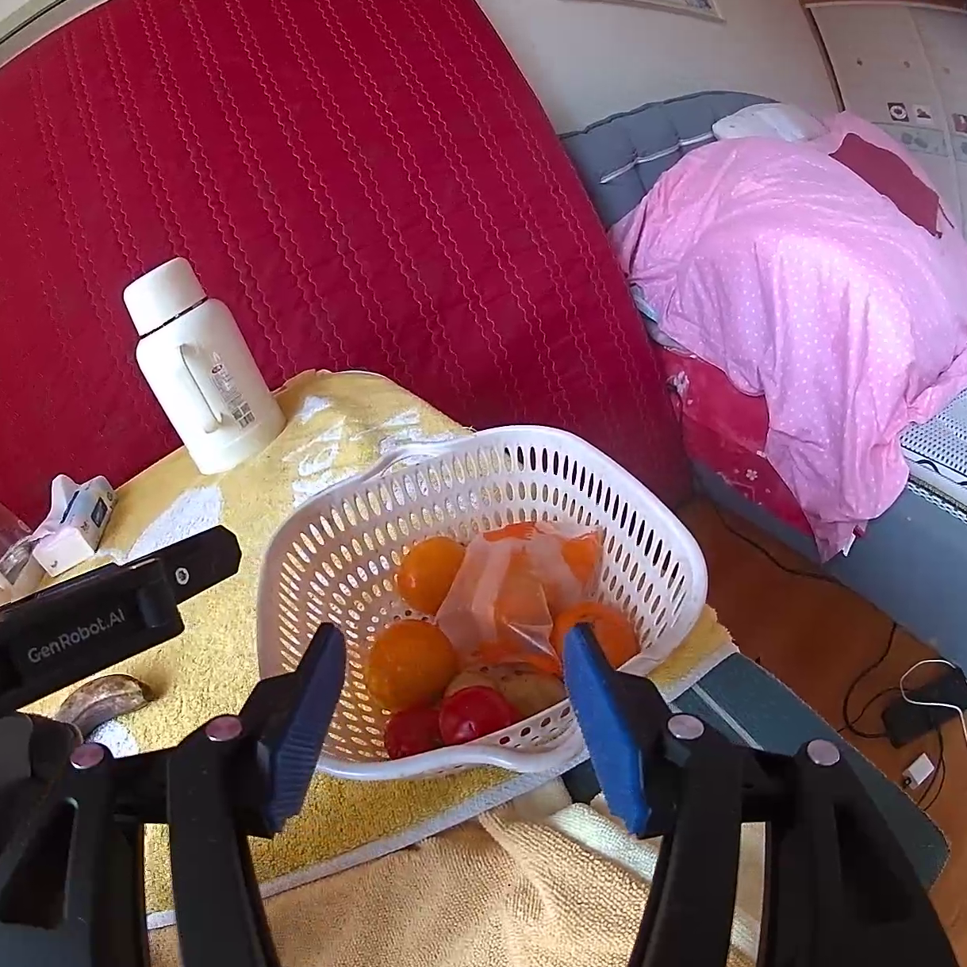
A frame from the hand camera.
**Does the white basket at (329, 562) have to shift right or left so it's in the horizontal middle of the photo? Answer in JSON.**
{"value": "right"}

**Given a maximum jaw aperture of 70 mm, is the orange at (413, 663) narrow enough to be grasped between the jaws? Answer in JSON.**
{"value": true}

